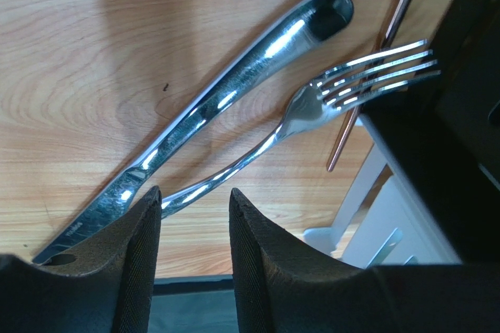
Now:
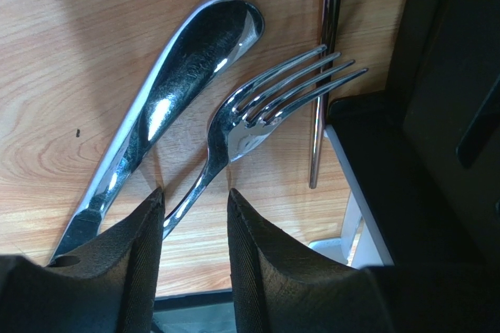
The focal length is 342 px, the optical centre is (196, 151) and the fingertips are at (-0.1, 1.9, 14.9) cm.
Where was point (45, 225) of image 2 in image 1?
[85, 181]
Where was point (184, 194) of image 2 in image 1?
[230, 163]
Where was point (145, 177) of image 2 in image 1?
[201, 141]
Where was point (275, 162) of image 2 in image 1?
[307, 143]
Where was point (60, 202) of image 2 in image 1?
[113, 157]
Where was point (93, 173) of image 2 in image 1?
[158, 131]
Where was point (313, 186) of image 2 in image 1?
[330, 170]
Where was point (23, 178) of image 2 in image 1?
[93, 125]
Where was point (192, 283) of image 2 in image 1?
[188, 265]
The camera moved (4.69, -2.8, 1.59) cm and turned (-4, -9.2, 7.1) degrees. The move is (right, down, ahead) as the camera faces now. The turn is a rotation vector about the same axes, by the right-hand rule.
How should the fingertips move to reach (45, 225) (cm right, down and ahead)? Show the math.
Match in image 1: (85, 181)
Lens distortion: small
With the camera's turn undone = (85, 181) rotated by (4, 9.2, -7.1) degrees = (146, 166)
Parallax in x = 146 - 45 = 101 px
Pixels from centre = 146 - 196 = -50 px
Depth = (focal length * move right - pixels from centre * move ahead) / parallax = (342 * 4.69 - (-50) * 1.59) / 101 = (1603.98 - (-79.5)) / 101 = 1683.48 / 101 = 16.7 cm
Right of the camera = (x - centre x) * depth / focal length = (45 - 196) * 16.7 / 342 = -7.4 cm
Down from the camera = (y - centre y) * depth / focal length = (225 - 151) * 16.7 / 342 = 3.6 cm
From the fingertips = (right, down, depth) - fingertips = (-7.4, 3.6, 16.7) - (-0.1, 1.9, 14.9) = (-7.3, 1.7, 1.8) cm
Between the fingers? no
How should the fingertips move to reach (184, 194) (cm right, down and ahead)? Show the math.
Match in image 1: (230, 163)
Lens distortion: small
With the camera's turn undone = (230, 163) rotated by (4, 9.2, -7.1) degrees = (287, 131)
Parallax in x = 287 - 184 = 103 px
Pixels from centre = 287 - 196 = 91 px
Depth = (focal length * move right - pixels from centre * move ahead) / parallax = (342 * 4.69 - 91 * 1.59) / 103 = (1603.98 - 144.69) / 103 = 1459.29 / 103 = 14.2 cm
Right of the camera = (x - centre x) * depth / focal length = (184 - 196) * 14.2 / 342 = -0.5 cm
Down from the camera = (y - centre y) * depth / focal length = (194 - 151) * 14.2 / 342 = 1.8 cm
From the fingertips = (right, down, depth) - fingertips = (-0.5, 1.8, 14.2) - (-0.1, 1.9, 14.9) = (-0.4, -0.1, -0.7) cm
Between the fingers? yes
